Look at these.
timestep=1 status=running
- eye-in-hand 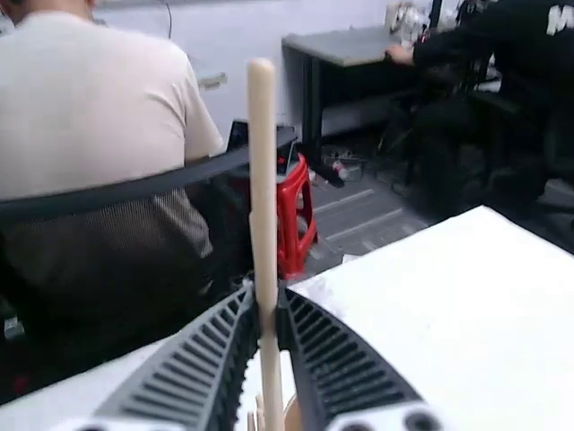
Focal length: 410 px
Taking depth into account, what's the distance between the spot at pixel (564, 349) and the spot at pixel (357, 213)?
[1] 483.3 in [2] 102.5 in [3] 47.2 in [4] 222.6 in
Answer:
3
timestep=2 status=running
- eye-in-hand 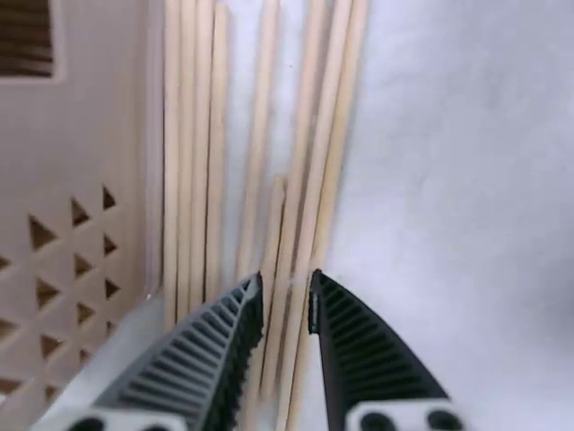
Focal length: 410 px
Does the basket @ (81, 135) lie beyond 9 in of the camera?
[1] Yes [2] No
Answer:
2
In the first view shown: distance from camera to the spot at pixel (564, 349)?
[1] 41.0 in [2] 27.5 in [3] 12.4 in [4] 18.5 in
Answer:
4
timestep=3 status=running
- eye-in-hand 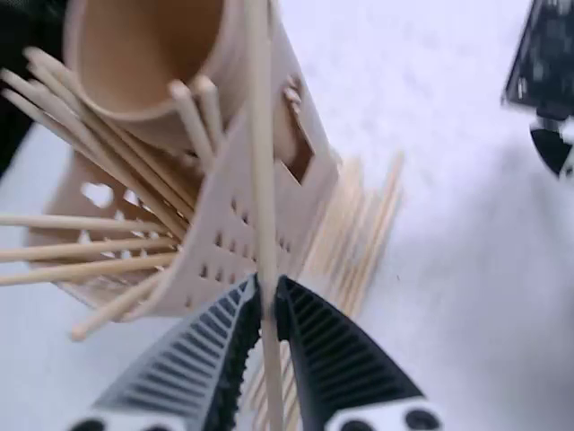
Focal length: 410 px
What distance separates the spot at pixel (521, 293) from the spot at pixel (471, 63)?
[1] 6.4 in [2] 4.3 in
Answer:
1
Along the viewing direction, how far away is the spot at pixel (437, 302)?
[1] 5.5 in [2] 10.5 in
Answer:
2
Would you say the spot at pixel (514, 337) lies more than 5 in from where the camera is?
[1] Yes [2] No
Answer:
1
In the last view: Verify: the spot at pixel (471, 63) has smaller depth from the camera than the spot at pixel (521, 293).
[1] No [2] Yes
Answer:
1
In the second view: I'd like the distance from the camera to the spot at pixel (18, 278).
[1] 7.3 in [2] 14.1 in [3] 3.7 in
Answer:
3
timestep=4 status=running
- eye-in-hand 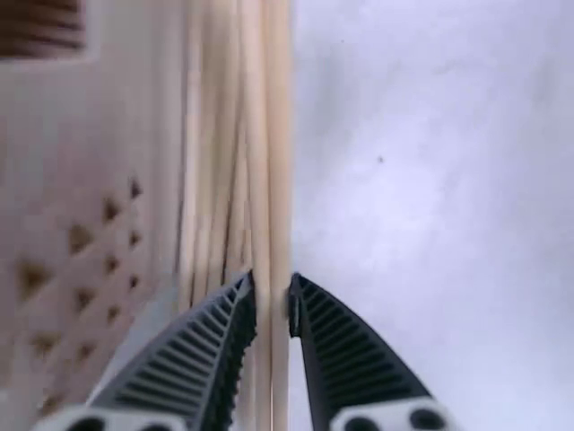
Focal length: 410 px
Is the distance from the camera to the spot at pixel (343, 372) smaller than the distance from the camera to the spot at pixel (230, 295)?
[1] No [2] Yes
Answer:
2
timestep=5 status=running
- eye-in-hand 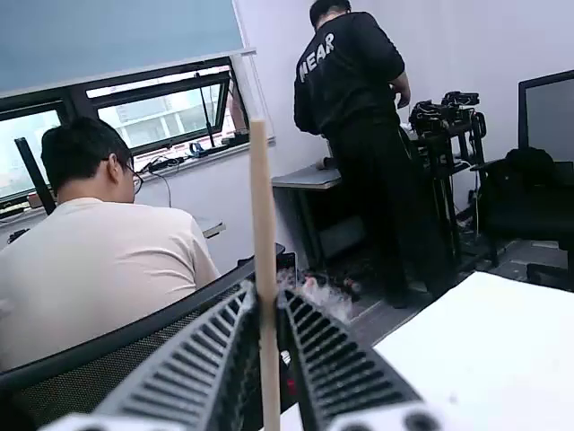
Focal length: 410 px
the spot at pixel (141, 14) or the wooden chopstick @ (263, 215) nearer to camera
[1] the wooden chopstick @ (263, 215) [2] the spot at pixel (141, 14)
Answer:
1
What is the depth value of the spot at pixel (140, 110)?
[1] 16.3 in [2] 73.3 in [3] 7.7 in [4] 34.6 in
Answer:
2
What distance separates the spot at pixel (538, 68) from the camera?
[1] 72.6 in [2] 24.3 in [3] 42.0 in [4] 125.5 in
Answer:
1
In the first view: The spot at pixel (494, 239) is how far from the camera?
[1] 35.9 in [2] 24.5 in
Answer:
2
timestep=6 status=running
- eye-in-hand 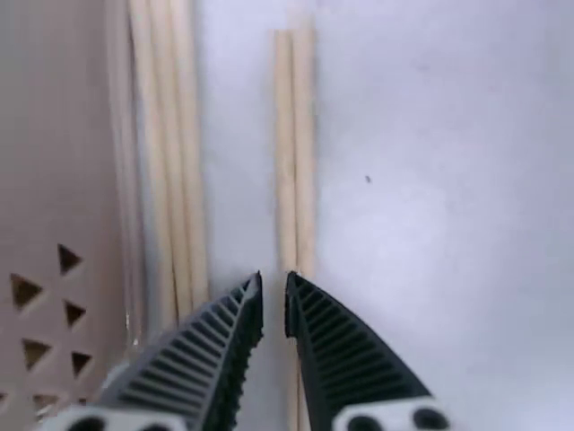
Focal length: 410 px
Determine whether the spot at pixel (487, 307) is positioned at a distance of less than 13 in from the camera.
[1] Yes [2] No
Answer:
1
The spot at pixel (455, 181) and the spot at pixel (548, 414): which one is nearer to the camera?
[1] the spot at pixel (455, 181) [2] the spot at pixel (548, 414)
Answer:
1
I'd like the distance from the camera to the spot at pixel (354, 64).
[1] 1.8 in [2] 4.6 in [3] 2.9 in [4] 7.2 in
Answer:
2
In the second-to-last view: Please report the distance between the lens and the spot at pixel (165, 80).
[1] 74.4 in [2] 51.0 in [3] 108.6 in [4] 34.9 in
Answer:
1
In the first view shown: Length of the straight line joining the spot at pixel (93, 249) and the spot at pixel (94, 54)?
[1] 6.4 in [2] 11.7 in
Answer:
2
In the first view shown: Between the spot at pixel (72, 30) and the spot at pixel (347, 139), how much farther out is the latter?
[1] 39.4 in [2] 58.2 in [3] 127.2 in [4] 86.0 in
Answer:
2
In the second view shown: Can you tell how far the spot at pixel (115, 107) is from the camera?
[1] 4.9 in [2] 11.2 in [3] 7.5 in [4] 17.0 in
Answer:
1
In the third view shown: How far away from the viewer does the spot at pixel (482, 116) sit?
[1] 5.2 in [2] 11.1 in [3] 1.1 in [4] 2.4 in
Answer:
2
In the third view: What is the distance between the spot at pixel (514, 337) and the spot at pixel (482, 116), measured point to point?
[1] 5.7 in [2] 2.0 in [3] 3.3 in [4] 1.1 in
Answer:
1
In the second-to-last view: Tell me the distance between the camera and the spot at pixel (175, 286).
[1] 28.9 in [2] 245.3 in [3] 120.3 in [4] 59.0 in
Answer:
1
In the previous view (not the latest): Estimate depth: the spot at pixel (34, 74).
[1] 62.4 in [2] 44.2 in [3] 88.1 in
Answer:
1
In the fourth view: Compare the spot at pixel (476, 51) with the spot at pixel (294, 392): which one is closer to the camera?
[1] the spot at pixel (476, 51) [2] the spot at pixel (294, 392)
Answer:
1
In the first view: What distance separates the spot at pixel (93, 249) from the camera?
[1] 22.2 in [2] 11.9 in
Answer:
1
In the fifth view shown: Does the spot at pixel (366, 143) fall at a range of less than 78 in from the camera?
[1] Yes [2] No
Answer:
1
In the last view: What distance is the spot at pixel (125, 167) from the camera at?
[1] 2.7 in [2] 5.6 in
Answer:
2
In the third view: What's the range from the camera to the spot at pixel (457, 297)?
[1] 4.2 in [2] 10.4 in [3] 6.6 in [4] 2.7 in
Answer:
2
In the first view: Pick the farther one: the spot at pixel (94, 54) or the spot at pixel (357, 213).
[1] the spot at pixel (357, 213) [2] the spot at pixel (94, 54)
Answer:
1
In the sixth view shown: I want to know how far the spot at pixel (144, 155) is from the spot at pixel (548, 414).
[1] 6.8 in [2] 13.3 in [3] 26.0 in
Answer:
1
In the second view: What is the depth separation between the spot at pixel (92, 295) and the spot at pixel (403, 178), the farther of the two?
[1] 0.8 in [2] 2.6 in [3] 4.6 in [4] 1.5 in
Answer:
1
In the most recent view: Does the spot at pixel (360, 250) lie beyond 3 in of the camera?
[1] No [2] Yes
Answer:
2
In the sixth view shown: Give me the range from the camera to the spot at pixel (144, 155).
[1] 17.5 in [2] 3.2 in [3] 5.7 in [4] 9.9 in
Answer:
3
